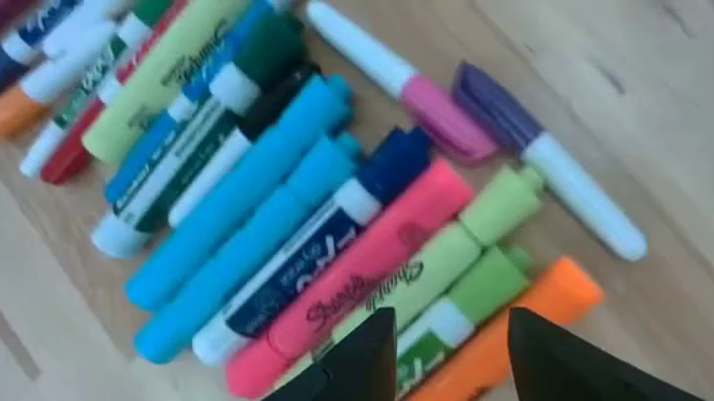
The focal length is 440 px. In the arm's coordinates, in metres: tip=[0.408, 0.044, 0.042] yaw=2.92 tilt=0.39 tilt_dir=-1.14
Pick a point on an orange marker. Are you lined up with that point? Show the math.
Orange marker: at (484, 359)
Going straight down, the gripper lands at: (471, 294)
Offset right in the picture: about 0.005 m
Offset up in the picture: about -0.022 m
Picture right, in the arm's axes = (cos(yaw), sin(yaw)) = (cos(2.92), sin(2.92)) = (-0.976, 0.220)
Picture up, in the arm's axes = (-sin(yaw), cos(yaw)) = (-0.220, -0.976)
Move = offset right * picture right + offset up * picture up = 0.005 * (-0.976, 0.220) + (-0.022) * (-0.220, -0.976) = (0.000, 0.023) m
Target = tip + move = (0.408, 0.044) + (0.000, 0.023) = (0.408, 0.067) m
Length of the move = sqrt(0.000^2 + 0.023^2) = 0.023 m
Lined up (within 0.02 m)? 0.023 >= 0.02, so no
